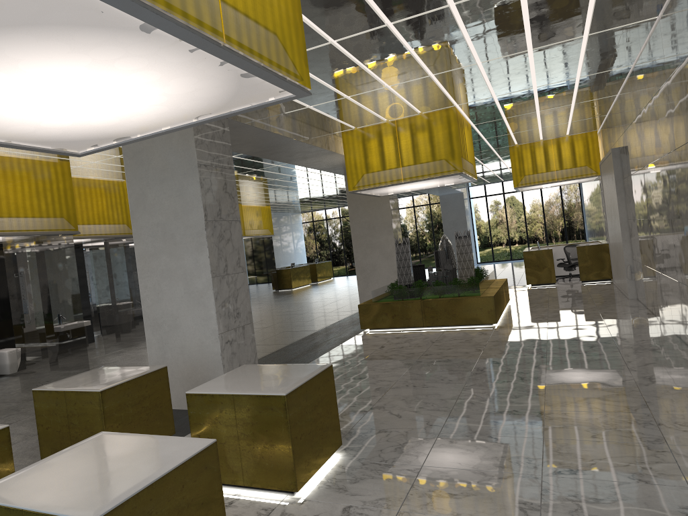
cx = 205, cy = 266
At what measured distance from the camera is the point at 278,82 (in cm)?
500

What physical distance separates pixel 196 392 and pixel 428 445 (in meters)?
3.10

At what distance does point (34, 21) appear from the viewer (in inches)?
131

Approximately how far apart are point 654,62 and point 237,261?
8681 millimetres

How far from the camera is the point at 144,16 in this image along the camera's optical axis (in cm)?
338

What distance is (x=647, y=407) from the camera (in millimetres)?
7689

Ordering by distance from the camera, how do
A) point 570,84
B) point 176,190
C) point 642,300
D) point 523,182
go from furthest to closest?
1. point 523,182
2. point 642,300
3. point 570,84
4. point 176,190

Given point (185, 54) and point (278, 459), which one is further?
point (278, 459)

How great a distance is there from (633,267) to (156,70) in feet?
60.3

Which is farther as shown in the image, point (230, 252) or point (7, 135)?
point (230, 252)

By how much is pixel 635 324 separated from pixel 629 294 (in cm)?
482

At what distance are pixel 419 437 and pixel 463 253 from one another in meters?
11.8

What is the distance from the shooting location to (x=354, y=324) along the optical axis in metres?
18.9

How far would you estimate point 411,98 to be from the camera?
1355 centimetres

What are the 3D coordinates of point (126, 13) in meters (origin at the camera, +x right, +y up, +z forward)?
(-0.45, 1.49, 3.37)

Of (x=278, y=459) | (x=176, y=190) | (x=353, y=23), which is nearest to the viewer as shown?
(x=278, y=459)

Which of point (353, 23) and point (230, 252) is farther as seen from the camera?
point (230, 252)

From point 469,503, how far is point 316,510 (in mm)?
1471

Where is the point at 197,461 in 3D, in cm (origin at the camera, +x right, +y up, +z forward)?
(-7, -155, 455)

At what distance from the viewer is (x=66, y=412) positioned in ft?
25.6

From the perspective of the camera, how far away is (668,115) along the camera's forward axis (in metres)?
10.1

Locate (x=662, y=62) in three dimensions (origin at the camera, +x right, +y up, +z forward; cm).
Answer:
(804, 358, 1005)

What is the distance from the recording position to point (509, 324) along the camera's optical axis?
50.3 ft
